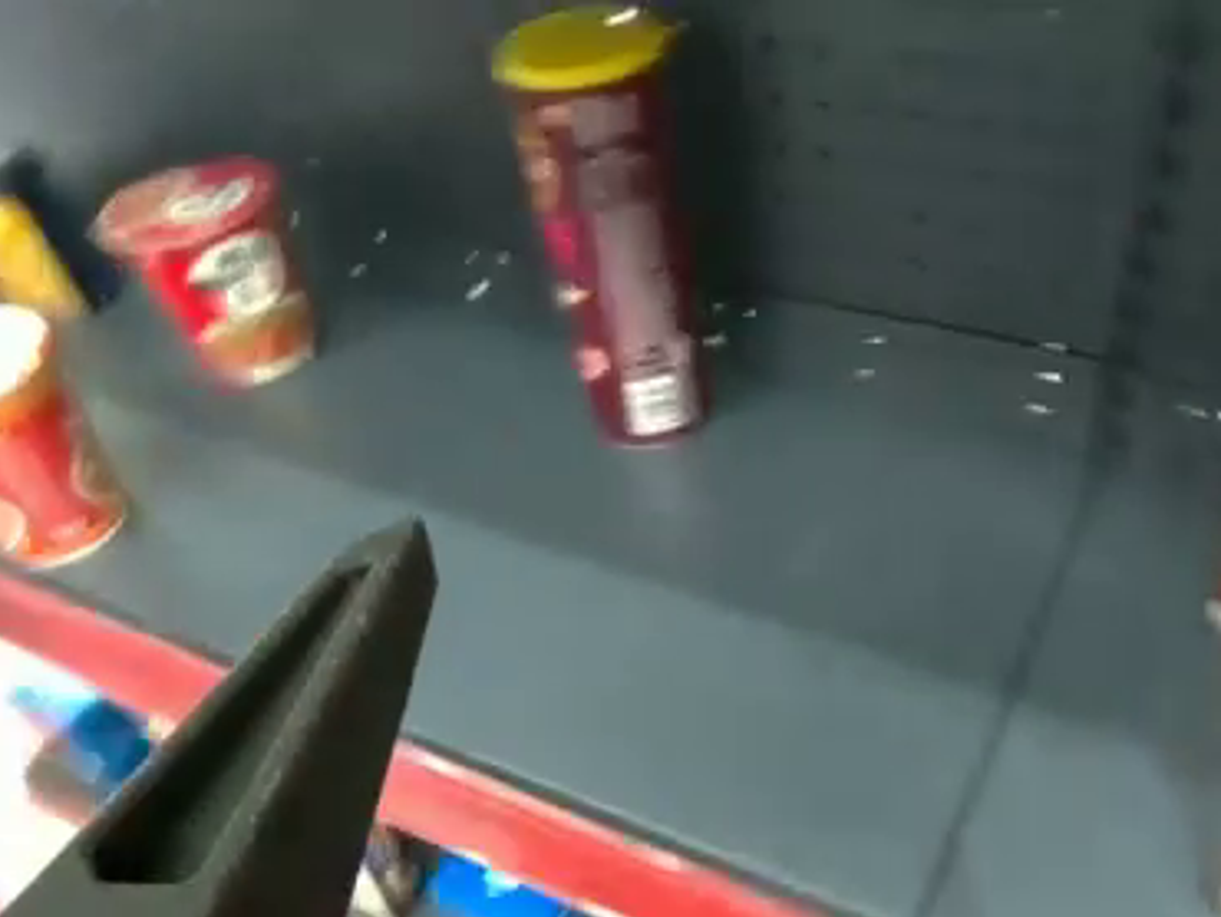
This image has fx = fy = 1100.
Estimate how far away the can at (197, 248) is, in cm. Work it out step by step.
Physical span ≈ 12.2 cm
Endpoints: (178, 171), (232, 382)
Apparent span = √((232 − 178)² + (382 − 171)²) = 218 px
Distance from the camera = focal length × physical span ÷ apparent span = 1100 × 12.2 ÷ 218 = 61.6 cm
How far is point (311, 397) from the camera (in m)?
0.663
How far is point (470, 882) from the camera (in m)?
0.759
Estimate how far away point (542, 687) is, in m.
0.503
